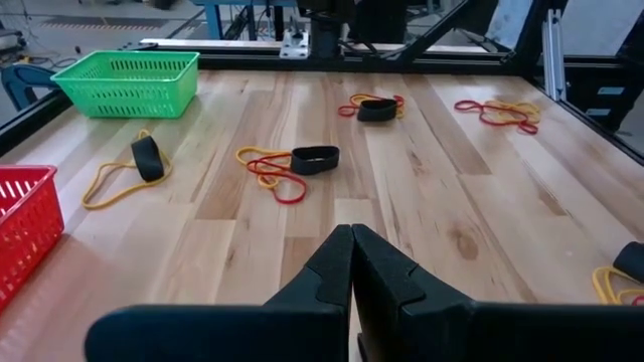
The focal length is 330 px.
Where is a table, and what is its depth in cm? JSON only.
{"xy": [423, 191], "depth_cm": 32.8}
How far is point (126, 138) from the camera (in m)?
0.392
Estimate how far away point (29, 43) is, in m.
3.284
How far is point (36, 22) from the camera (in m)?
3.908
